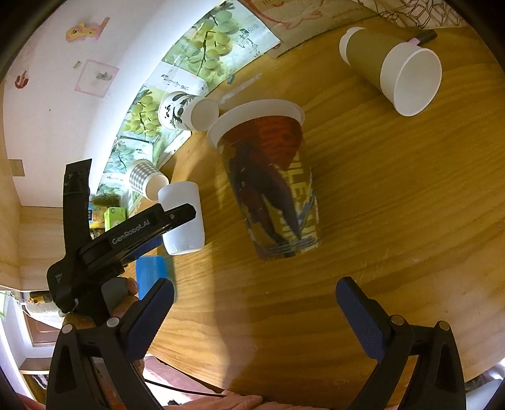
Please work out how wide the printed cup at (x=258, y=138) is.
5.9 centimetres
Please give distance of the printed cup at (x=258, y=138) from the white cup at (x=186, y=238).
15.8 centimetres
